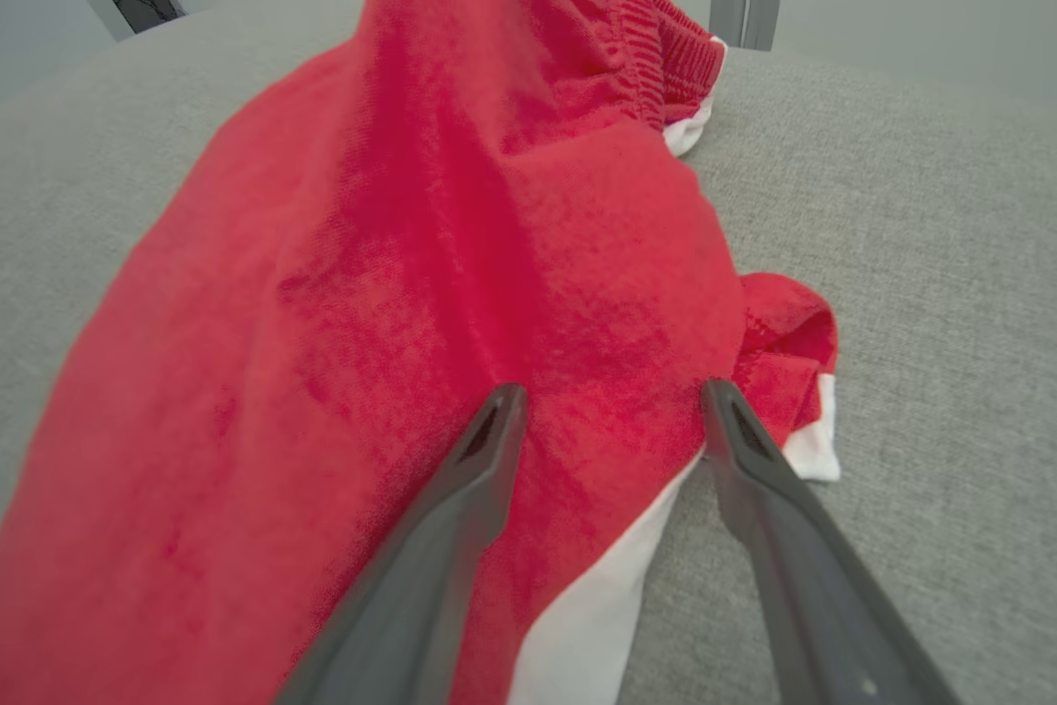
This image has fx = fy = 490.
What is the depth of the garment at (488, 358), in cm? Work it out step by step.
Physical size ≈ 17.3 cm
Edge pixels: (68, 358), (834, 358)
Apparent size = 834 - 68 = 766 px
Depth = focal length * physical size / apparent size = 490 * 17.3 / 766 = 11.1 cm
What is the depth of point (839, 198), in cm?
17.0
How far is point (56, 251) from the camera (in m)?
0.19
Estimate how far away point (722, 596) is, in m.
0.10
